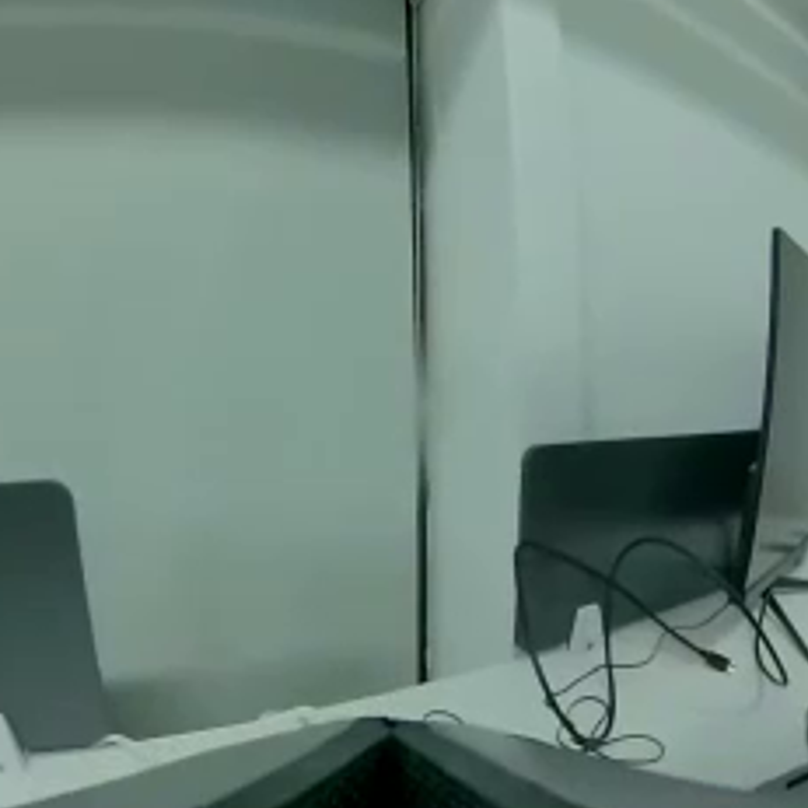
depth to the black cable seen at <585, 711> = 474 millimeters
